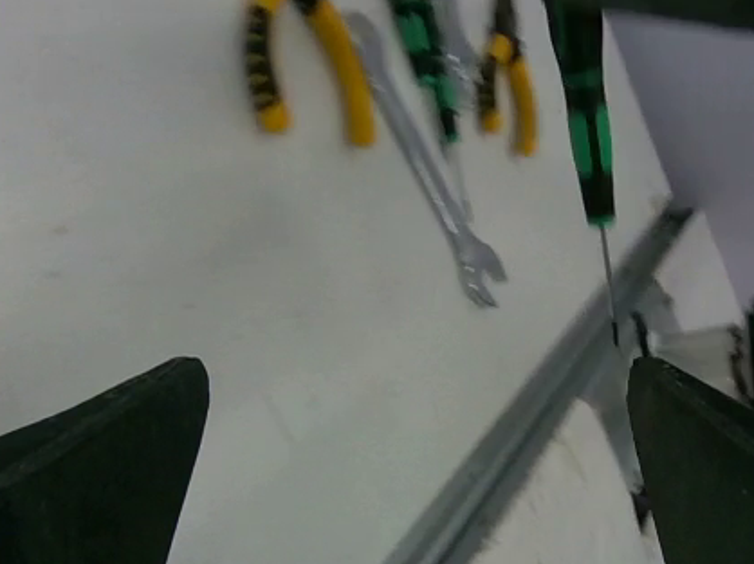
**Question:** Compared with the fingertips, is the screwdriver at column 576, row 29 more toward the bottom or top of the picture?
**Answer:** Top

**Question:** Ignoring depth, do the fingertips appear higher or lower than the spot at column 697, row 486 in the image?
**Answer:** Higher

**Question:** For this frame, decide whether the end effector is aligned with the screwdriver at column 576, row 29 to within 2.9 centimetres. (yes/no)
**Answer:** No

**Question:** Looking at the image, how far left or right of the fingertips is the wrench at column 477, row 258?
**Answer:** 2.6 centimetres to the right

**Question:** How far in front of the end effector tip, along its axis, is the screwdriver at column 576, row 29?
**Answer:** 11.1 centimetres

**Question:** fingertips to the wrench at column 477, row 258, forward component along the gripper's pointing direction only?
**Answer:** 20.4 centimetres

